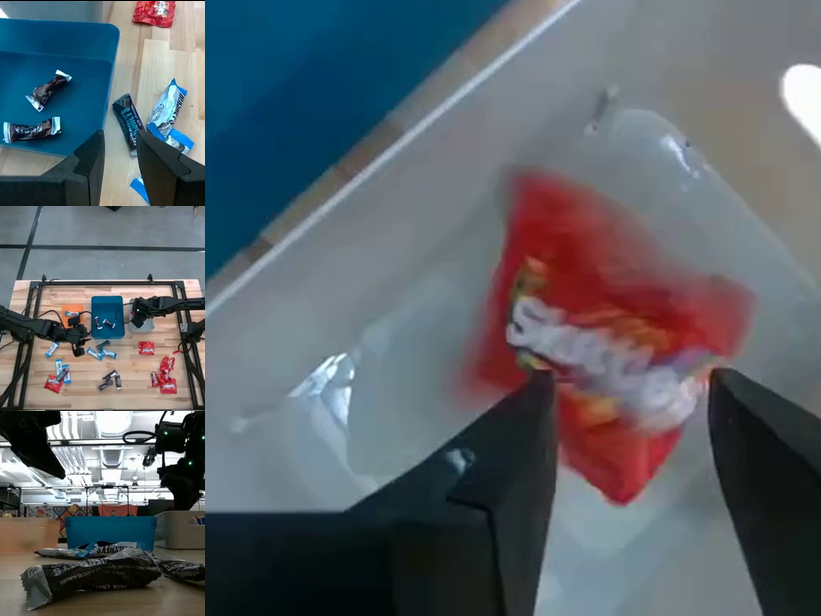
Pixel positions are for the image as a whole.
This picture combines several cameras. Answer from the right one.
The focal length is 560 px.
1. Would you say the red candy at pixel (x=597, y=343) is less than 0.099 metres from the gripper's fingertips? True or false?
true
